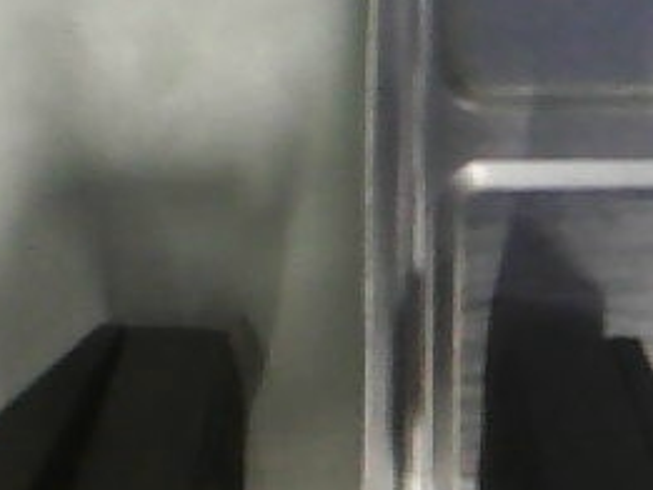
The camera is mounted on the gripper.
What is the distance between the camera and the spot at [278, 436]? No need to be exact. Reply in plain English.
Depth: 130 mm.
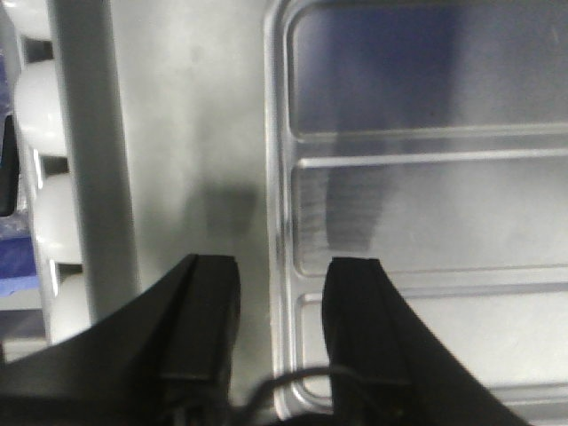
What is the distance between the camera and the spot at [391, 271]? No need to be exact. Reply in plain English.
Depth: 138 mm.
